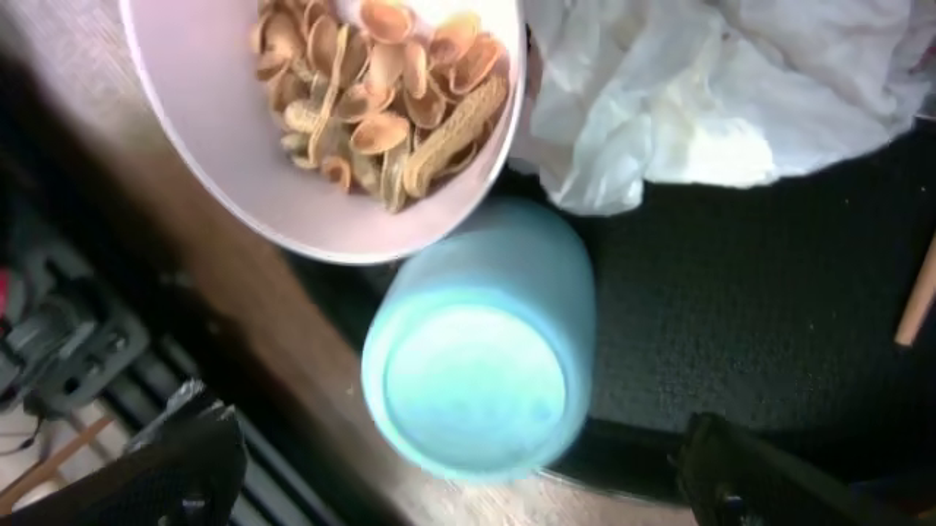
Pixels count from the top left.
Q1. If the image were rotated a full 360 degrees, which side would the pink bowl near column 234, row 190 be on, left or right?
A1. left

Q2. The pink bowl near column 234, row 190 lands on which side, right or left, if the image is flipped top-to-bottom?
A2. left

